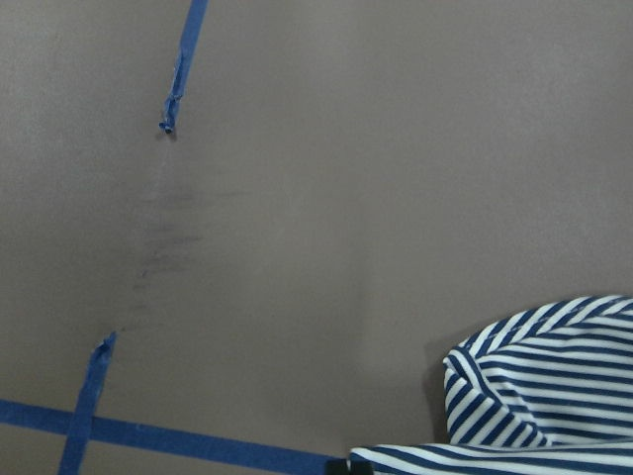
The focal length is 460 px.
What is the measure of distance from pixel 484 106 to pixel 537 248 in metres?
0.083

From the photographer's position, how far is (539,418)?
0.200m

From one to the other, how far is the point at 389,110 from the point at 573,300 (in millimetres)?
133

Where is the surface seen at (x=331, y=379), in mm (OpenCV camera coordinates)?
(7, 64, 211)

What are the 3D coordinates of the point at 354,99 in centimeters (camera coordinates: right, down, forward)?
(2.1, -7.8, 25.5)

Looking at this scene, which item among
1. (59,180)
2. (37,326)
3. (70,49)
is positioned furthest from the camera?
(70,49)

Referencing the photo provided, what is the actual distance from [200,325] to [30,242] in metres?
0.100

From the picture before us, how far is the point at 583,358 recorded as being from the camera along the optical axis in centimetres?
20.7

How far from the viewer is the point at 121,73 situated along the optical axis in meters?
0.264

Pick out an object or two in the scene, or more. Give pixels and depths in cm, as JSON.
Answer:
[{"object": "torn blue tape strip", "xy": [183, 63], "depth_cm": 26.5}, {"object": "navy-and-white striped polo shirt", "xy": [539, 392], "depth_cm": 20.3}]

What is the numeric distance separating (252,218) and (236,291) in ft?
0.126

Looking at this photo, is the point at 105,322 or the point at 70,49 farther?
the point at 70,49

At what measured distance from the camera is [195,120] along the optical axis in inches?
9.99

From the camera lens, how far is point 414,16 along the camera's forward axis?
27.0 centimetres

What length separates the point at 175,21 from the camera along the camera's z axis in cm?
27.4

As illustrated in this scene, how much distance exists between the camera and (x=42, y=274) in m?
0.230

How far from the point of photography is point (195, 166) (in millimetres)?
245

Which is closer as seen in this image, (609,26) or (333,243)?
(333,243)
